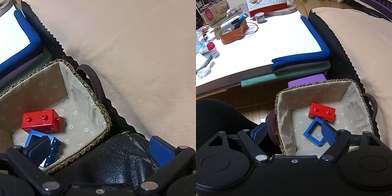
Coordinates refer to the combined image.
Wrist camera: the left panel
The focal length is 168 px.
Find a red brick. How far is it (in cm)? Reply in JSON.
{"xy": [40, 120], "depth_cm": 30.2}
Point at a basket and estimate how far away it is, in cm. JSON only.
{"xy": [97, 104], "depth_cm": 24.7}
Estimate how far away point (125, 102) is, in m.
0.216
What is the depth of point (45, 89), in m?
0.327
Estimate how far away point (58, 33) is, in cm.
31.9
